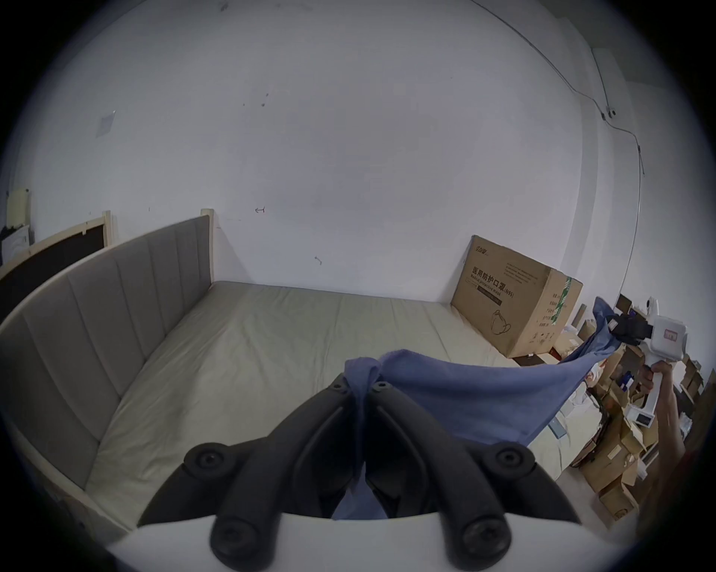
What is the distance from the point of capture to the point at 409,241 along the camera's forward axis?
114.9 cm

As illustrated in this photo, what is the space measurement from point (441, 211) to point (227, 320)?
1.200 m

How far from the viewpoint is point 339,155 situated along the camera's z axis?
893 millimetres

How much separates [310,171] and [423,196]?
60.5cm

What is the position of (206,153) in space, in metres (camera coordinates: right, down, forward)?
(-0.753, -0.664, 0.742)

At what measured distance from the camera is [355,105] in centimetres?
79.1

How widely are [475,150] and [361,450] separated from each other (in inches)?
56.74

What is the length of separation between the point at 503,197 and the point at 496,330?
884 mm

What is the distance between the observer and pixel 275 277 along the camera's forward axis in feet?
3.582

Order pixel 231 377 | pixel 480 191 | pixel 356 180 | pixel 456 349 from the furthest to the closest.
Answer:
pixel 480 191 > pixel 356 180 > pixel 456 349 > pixel 231 377

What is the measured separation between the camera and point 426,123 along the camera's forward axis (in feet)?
2.868

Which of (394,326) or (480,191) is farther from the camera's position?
(480,191)

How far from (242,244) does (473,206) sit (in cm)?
134.4

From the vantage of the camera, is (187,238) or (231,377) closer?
(231,377)

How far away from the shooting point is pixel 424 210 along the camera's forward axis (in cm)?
108.7

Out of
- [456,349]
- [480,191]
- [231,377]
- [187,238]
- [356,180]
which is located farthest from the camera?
[480,191]

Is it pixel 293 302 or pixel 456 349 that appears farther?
pixel 293 302

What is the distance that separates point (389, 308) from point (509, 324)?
25.49 inches

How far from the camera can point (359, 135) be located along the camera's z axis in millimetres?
864

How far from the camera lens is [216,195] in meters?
0.846

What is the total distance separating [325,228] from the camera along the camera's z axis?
1036 mm

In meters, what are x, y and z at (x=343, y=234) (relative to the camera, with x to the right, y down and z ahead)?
(-0.076, -0.271, 1.067)

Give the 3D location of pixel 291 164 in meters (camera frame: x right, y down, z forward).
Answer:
(-0.315, -0.583, 0.872)
